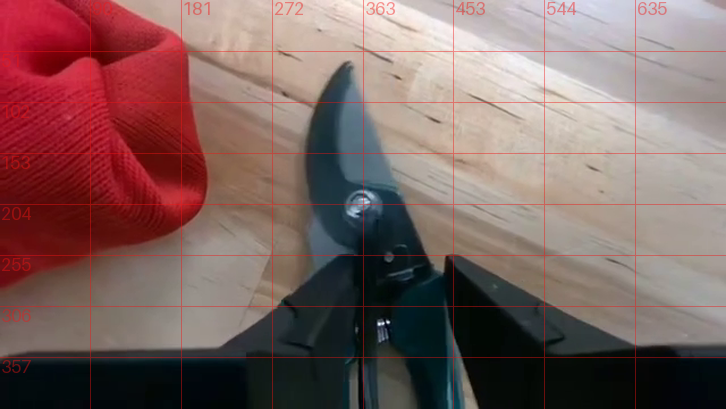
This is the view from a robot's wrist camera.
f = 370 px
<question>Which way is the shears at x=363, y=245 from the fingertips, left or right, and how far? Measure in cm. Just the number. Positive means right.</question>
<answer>-1.3</answer>
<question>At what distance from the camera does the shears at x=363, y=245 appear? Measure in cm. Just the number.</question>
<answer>11.2</answer>
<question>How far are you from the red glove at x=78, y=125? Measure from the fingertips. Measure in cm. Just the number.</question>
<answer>8.5</answer>
